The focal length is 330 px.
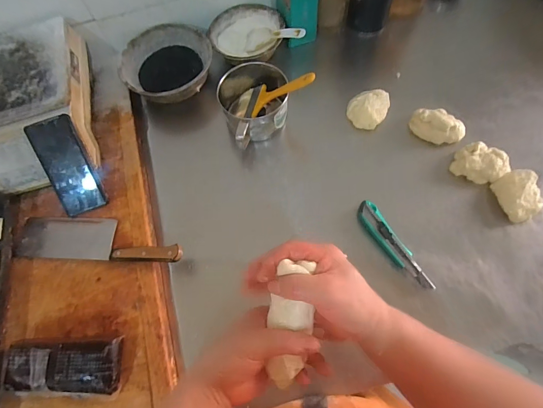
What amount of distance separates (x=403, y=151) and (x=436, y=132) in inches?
2.57

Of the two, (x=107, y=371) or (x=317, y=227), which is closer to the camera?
(x=107, y=371)

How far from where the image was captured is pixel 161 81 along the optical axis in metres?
0.750

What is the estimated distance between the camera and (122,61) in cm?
69.9

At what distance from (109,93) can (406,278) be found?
27.44 inches

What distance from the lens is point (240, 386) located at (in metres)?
0.313

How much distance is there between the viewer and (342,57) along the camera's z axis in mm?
814

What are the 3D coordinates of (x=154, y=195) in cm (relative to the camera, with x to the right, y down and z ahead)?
(-22.7, -1.5, 63.3)

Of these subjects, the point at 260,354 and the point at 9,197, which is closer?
the point at 260,354

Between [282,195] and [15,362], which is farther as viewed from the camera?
[282,195]

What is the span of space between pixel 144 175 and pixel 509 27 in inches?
32.82

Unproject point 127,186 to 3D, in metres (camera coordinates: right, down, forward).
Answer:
(-0.267, -0.032, 0.604)

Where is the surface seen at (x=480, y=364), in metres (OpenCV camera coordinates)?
(0.189, 0.145, 0.296)

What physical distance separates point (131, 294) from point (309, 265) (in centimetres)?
33.9

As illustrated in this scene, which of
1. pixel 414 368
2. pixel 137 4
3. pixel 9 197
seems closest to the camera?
pixel 414 368

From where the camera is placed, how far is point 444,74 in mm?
714

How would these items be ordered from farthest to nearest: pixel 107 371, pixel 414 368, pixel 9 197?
pixel 9 197 > pixel 107 371 > pixel 414 368

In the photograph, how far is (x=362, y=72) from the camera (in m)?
0.825

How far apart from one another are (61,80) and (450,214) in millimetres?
731

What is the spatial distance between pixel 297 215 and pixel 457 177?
0.305 m

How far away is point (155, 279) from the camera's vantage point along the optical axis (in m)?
0.530

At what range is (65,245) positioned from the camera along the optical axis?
1.857 feet

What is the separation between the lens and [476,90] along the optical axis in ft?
2.220
